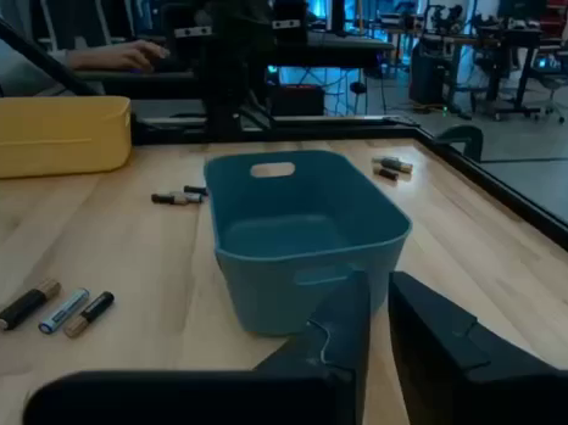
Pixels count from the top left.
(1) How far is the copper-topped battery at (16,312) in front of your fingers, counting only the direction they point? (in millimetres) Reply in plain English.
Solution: The gripper's remaining advance to be level with the copper-topped battery at (16,312) is 153 mm.
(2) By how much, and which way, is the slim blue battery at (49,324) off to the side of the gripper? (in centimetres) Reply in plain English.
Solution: The left/right displacement of the slim blue battery at (49,324) relative to the tool tip is 22.1 cm to the left.
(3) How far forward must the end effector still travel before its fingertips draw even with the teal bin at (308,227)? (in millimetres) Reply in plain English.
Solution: Along the gripper's pointing direction, the teal bin at (308,227) lies ahead of the fingertips by 310 mm.
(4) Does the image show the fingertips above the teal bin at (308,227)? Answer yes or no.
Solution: No.
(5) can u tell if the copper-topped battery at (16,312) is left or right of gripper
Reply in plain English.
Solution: The copper-topped battery at (16,312) lies to the gripper's left.
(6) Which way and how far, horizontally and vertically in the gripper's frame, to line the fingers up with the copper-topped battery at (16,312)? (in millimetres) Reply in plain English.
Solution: The in-plane displacement from the gripper axis to the copper-topped battery at (16,312) amounts to 251 mm to the left and 110 mm down.
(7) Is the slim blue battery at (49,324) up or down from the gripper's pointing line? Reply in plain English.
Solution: In the tool frame, the vertical direction toward the slim blue battery at (49,324) is down.
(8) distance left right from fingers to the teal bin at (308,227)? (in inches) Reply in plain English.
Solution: The lateral move that lines the hand up with the teal bin at (308,227) is 1.8 in to the left.
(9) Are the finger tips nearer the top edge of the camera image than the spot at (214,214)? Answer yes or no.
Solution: No.
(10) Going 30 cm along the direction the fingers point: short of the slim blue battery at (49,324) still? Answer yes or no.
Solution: no
